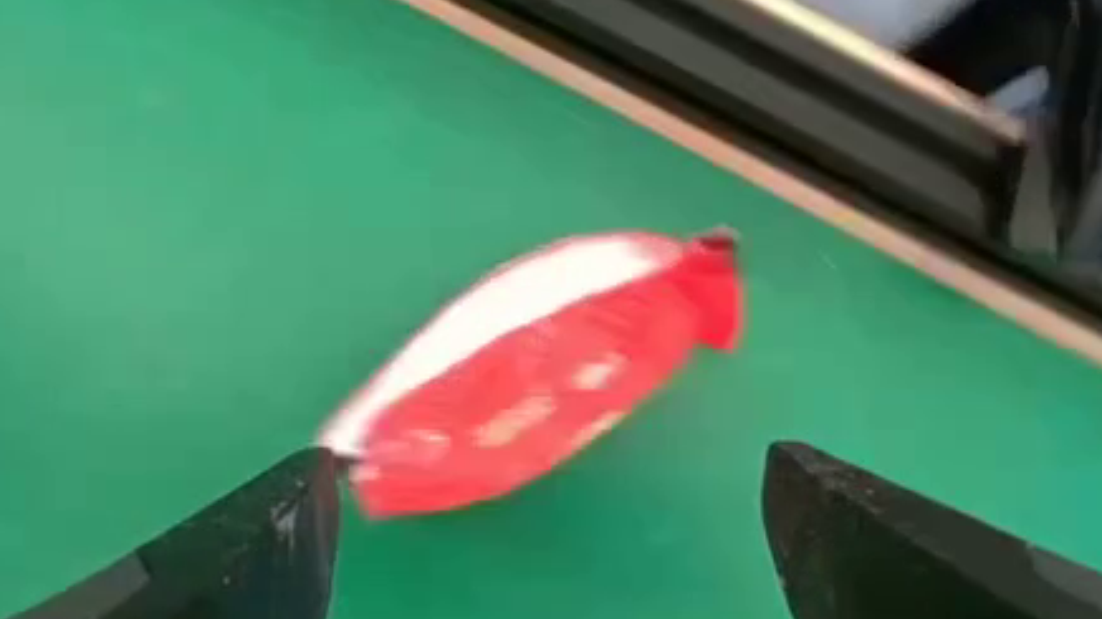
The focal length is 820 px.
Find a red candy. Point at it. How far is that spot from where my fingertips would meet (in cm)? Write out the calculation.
Where the fingertips would meet: at (548, 493), depth ≈ 10.9 cm
Red candy: at (562, 337), depth ≈ 16.1 cm
Forward = object depth - fingertip depth = 16.1 - 10.9 = 5.2 cm
Right of the fingertips ≈ 0.8 cm
Down from the fingertips ≈ -2.2 cm
Straight-line distance = √(forward² + right² + down²) = √(5.2² + 0.8² + (-2.2)²) = 5.7 cm
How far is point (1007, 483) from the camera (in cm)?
18.4
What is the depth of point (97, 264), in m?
0.174
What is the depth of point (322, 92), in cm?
18.0
